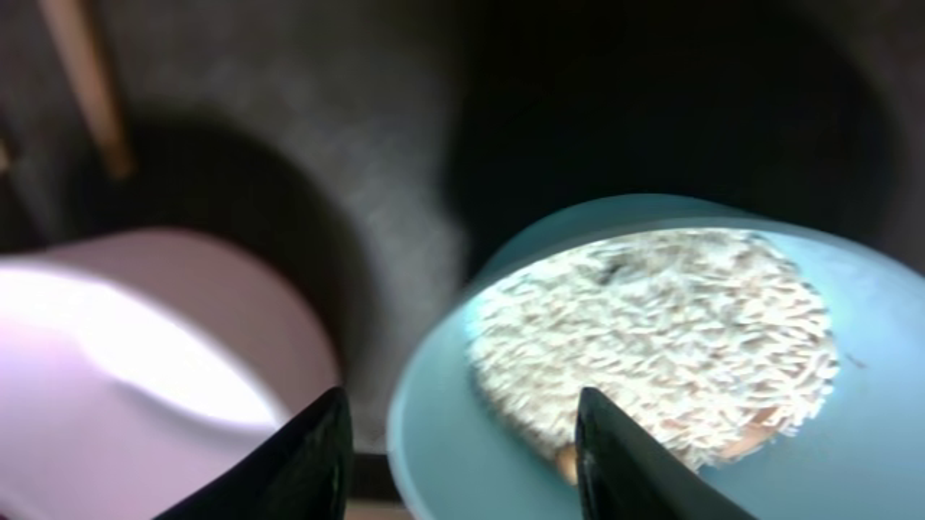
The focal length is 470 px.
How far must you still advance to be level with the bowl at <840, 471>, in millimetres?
15
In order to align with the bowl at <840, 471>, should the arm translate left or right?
right
